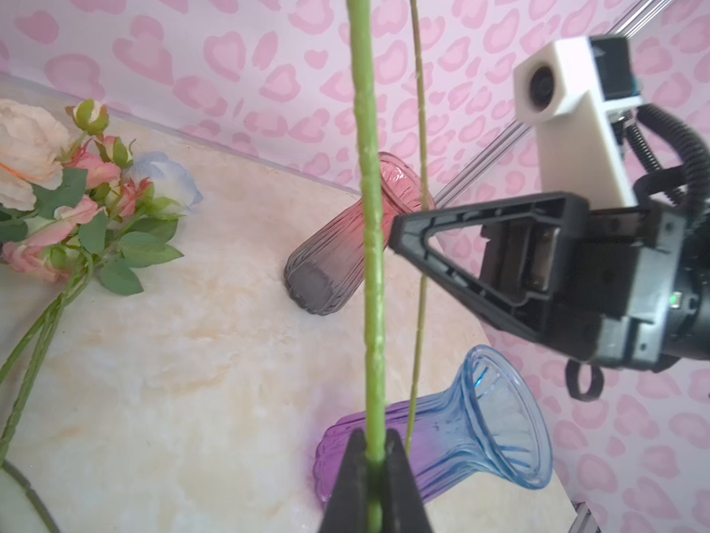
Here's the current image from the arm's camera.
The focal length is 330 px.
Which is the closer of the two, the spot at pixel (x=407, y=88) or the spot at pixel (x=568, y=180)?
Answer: The spot at pixel (x=568, y=180).
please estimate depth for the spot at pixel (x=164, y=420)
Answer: 0.309 metres.
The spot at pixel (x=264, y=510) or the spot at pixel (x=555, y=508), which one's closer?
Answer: The spot at pixel (x=264, y=510).
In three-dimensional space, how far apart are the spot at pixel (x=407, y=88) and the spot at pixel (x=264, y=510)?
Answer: 0.636 metres.
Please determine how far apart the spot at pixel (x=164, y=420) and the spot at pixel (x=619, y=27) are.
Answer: 0.991 metres.
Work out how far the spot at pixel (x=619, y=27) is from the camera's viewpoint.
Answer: 0.644 metres.
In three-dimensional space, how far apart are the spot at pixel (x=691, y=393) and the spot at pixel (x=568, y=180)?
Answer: 0.691 metres.
